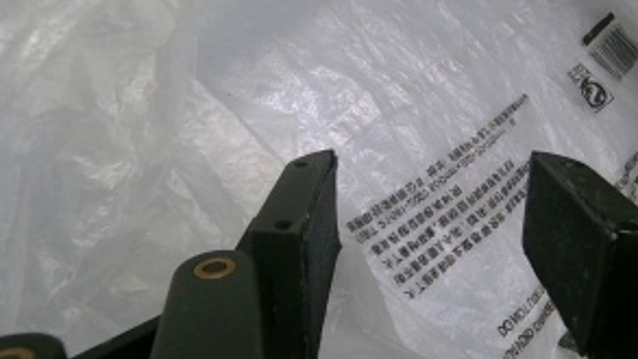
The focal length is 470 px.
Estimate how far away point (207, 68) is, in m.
0.14
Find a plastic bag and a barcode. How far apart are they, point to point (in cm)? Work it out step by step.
Plastic bag: pixel (168, 55), depth ≈ 13.9 cm
Barcode: pixel (615, 51), depth ≈ 22.7 cm
Offset in the image plane ≈ 17.8 cm
Depth offset = 22.7 − 13.9 = 8.8 cm
Total distance = √(offset in the image plane² + depth offset²) = √(17.8² + 8.8²) = 19.9 cm
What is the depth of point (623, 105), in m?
0.21
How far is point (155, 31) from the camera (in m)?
0.14
